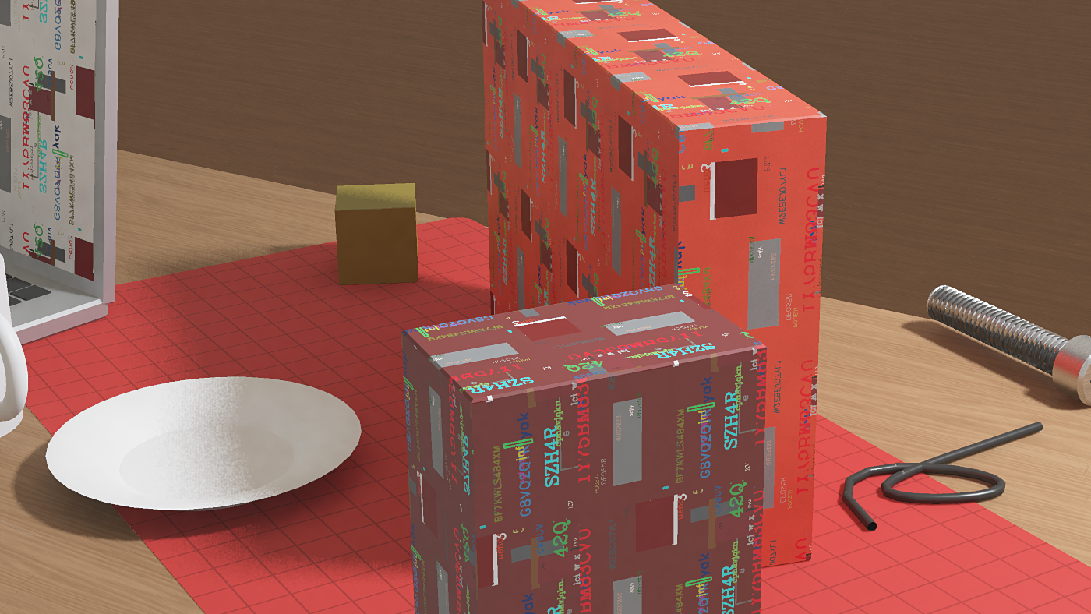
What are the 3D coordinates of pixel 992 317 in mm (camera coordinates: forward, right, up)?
(1017, 229, -5)

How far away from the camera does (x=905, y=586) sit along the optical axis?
80.5 cm

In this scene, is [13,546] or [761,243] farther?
[13,546]

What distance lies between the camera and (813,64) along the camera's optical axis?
4338mm

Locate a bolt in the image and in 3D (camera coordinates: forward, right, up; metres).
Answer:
(1018,339), at (0.997, 0.238, -0.016)

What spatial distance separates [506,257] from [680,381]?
1.510ft

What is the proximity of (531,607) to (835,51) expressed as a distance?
3.969 meters

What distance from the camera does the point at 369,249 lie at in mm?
1134

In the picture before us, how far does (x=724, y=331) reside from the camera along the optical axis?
59.9 centimetres

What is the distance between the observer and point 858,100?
4.054m

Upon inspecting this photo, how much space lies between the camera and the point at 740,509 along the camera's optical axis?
23.85 inches

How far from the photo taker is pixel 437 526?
60.3 centimetres

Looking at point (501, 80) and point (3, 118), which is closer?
point (501, 80)

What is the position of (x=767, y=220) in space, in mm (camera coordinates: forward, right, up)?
(765, 86, 34)

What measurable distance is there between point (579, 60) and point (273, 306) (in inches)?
12.61

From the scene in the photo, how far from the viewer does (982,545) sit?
83.7 cm

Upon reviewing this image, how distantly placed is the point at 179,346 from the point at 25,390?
0.494 ft

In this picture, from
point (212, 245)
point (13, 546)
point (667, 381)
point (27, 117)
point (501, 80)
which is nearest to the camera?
point (667, 381)
